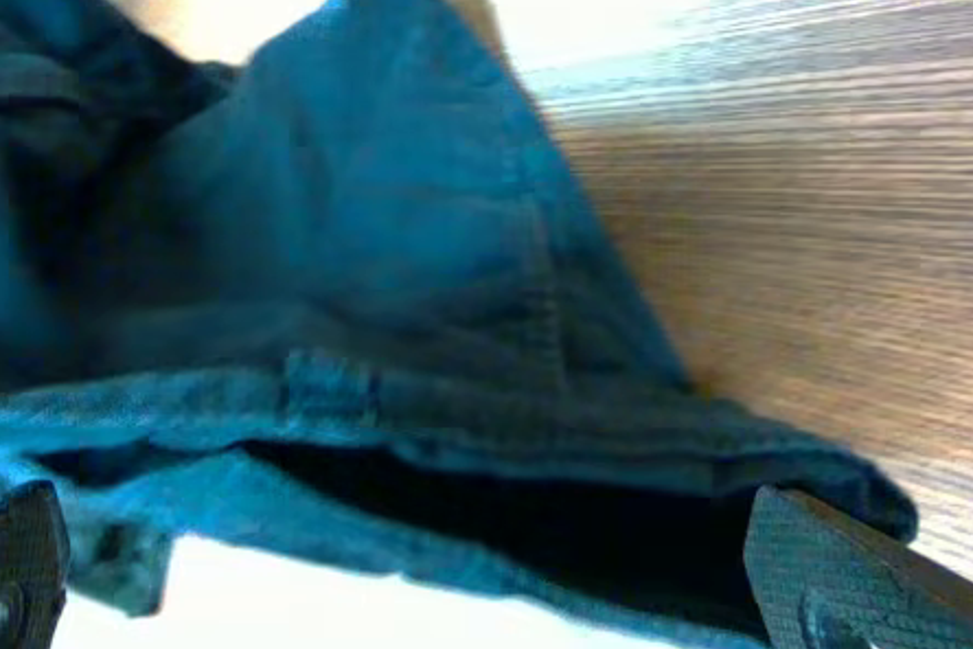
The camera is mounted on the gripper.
<question>Does the extended centerline of the gripper come within 2 cm of the navy garment @ x=358, y=292? Write 1 for yes and 0 for no.</question>
<answer>0</answer>
<question>how far ahead along the gripper direction is the navy garment @ x=358, y=292
Roughly is fine. Answer in a sentence.</question>
<answer>The navy garment @ x=358, y=292 is 17 cm ahead.</answer>
